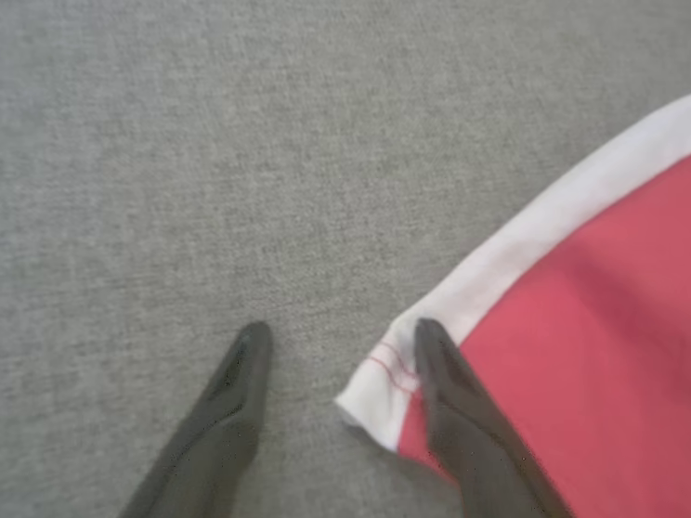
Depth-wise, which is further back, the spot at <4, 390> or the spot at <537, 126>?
spot at <537, 126>
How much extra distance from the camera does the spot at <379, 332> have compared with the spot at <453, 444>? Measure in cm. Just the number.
3
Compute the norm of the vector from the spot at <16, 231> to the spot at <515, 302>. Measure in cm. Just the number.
11
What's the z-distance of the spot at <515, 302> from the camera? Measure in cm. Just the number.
11
